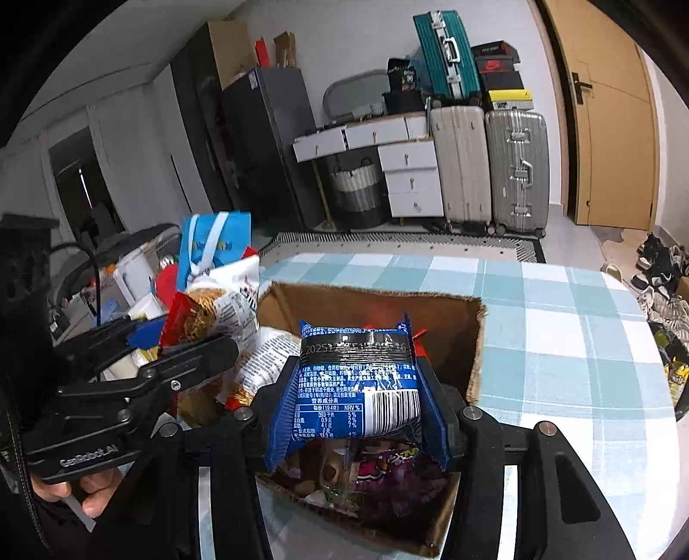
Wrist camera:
Roughly how much farther back than point (558, 228) is point (175, 213)? Answer in meters.
1.26 m
how much behind point (283, 415) is point (223, 258)
Answer in meters.
0.51 m
what's the real distance point (175, 213) to point (183, 192)
Answer in meters.
0.30 m
Based on this photo, what's the distance between point (283, 415) and point (449, 188)? Answer in meters.
2.14 m
How much more distant than point (449, 188) is point (183, 192)? Answer in meters.
1.03 m
How long would a straight line from point (558, 228) to point (323, 205) be? Answer in meters.
2.42 m
